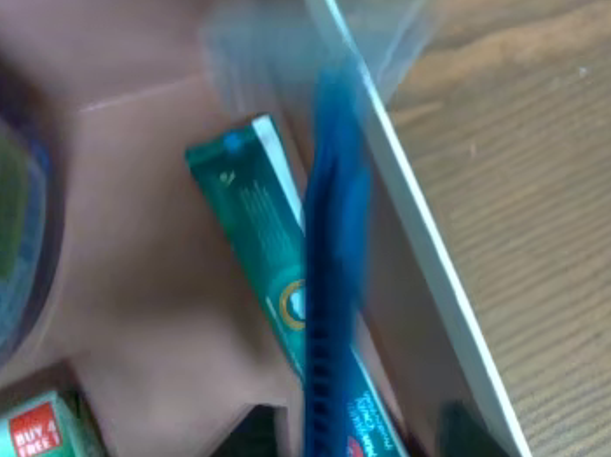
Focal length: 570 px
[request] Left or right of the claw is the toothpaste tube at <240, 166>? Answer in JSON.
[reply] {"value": "left"}
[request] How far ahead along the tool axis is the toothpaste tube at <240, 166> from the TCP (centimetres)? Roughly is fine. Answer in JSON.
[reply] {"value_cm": 11}
